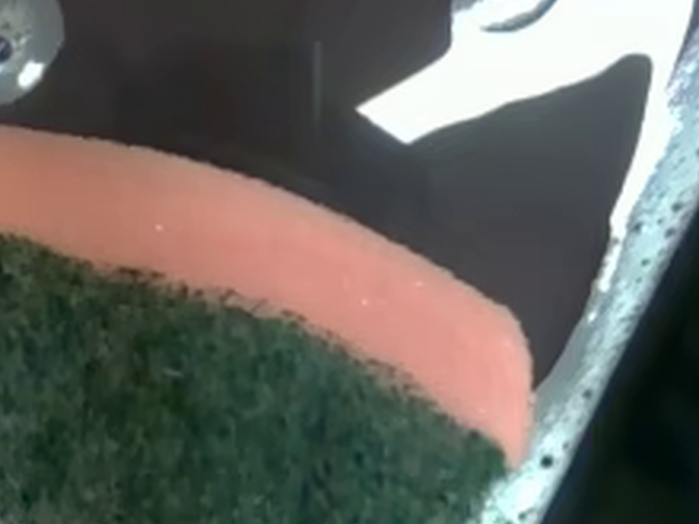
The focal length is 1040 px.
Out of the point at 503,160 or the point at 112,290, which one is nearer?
the point at 112,290

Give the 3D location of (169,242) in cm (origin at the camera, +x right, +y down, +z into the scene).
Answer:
(-1.5, -0.2, 8.4)

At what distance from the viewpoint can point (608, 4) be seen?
156mm

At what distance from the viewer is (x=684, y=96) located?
15.9 cm

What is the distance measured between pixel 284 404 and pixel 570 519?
8.9 cm

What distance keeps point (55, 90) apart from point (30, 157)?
6.6 cm

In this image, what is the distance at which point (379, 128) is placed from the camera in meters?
0.155

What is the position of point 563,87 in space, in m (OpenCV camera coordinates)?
(0.028, -0.023, 0.157)

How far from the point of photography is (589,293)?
16.1 cm

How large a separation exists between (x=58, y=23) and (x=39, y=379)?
8.3 centimetres

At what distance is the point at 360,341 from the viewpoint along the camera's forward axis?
0.286ft

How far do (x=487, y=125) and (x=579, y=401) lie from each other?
4.2 cm

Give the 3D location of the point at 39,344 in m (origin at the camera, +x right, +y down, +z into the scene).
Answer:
(-0.024, 0.006, 0.079)

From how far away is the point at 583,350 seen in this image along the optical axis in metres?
0.162

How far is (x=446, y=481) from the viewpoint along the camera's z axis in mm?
89

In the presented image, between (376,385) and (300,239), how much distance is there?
0.014 metres

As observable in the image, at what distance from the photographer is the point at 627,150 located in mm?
159

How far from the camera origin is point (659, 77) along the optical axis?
158mm

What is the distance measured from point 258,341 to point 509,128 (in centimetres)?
8.3
